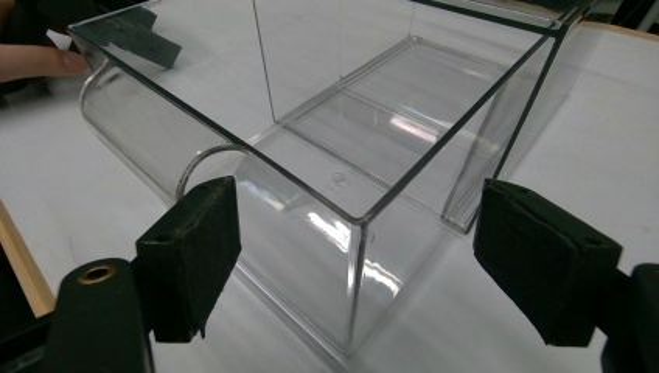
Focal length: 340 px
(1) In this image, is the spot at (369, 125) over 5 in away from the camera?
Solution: yes
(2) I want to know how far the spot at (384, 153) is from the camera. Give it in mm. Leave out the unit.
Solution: 229
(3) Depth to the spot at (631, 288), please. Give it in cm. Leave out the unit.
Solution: 6.1
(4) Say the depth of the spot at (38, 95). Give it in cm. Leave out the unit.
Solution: 28.7
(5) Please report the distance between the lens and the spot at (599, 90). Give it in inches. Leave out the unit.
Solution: 10.9
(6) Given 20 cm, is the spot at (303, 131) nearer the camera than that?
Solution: no
